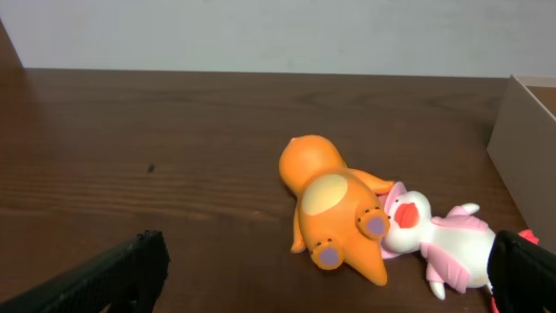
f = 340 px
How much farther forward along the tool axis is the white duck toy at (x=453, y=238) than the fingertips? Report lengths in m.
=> Approximately 0.124 metres.
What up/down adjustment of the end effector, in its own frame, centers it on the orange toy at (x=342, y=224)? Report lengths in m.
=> Down by 0.098 metres.
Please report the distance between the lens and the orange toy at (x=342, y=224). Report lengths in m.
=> Approximately 0.245 metres.
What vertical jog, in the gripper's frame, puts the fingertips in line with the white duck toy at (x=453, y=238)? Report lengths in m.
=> Down by 0.116 metres.
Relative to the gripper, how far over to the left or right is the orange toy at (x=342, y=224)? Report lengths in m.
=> Right by 0.014 metres.
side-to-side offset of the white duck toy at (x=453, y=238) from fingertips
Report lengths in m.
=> Right by 0.099 metres.
